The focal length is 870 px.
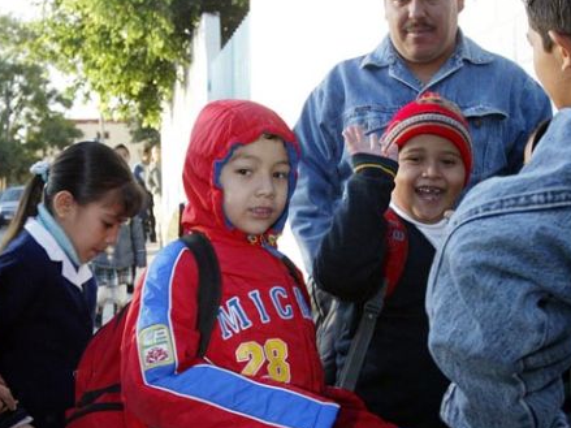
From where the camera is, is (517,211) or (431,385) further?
(431,385)

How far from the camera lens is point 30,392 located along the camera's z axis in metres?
2.67

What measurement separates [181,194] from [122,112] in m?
5.47

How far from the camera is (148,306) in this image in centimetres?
201

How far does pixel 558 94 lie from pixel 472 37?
7.00 ft

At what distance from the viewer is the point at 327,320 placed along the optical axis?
7.95 feet

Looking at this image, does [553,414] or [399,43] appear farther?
[399,43]

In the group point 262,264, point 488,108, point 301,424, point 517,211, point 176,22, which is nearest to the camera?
point 517,211

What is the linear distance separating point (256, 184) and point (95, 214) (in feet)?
3.18

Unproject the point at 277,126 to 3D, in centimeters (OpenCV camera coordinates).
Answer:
(-2, -23, 231)

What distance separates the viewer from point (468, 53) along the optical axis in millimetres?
2770

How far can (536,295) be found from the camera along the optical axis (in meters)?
1.23

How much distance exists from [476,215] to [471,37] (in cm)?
252

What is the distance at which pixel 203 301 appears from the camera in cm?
204

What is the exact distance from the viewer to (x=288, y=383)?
6.80 ft

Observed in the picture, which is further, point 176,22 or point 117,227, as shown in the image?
point 176,22

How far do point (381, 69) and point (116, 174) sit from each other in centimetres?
100

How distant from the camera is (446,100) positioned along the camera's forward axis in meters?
2.50

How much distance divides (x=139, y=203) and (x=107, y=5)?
13.4 meters

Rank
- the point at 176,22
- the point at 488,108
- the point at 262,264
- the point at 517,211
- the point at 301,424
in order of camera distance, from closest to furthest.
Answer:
the point at 517,211
the point at 301,424
the point at 262,264
the point at 488,108
the point at 176,22

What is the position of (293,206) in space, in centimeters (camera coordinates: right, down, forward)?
(3, -3, 282)

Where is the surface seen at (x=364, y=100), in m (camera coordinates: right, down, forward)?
(0.25, -0.36, 2.78)

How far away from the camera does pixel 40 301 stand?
2.72 m
